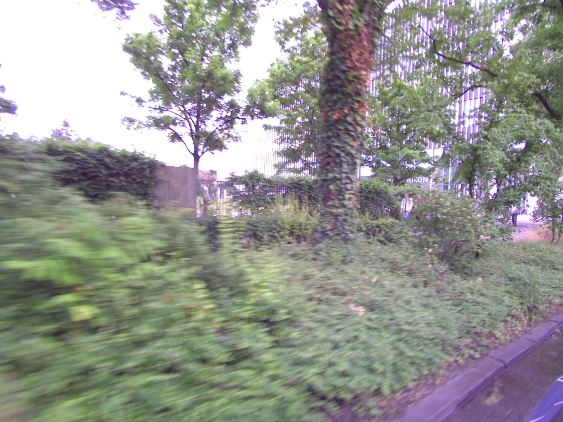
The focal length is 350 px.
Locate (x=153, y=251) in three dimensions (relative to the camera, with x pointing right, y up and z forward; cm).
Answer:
(-245, -75, 677)

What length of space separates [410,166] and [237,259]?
59.1 feet

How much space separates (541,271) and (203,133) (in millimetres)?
11273

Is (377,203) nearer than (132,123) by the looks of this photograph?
No

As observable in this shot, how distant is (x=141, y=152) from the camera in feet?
33.4

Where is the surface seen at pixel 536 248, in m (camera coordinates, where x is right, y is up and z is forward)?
(6.14, -0.87, 8.30)

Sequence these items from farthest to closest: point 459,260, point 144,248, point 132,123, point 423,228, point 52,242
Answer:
point 132,123 → point 144,248 → point 459,260 → point 423,228 → point 52,242

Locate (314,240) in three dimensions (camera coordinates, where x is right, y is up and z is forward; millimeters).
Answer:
(478, -412, 5145)

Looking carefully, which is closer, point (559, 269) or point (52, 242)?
point (52, 242)

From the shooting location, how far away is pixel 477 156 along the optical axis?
22.5ft

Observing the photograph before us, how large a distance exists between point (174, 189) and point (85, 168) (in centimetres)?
244

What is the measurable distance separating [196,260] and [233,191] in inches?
203

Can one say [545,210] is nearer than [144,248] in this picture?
No

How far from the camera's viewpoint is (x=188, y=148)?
13.9 meters

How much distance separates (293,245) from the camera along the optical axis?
4.84m

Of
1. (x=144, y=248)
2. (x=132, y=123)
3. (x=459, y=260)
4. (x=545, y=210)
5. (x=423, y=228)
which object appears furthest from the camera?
(x=132, y=123)

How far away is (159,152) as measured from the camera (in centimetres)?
1022

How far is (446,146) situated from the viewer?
25.3 ft

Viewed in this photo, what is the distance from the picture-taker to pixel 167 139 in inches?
548

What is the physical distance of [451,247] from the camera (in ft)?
18.8

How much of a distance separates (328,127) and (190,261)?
361 centimetres

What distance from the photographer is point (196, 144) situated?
43.6 feet

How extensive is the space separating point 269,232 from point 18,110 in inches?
421
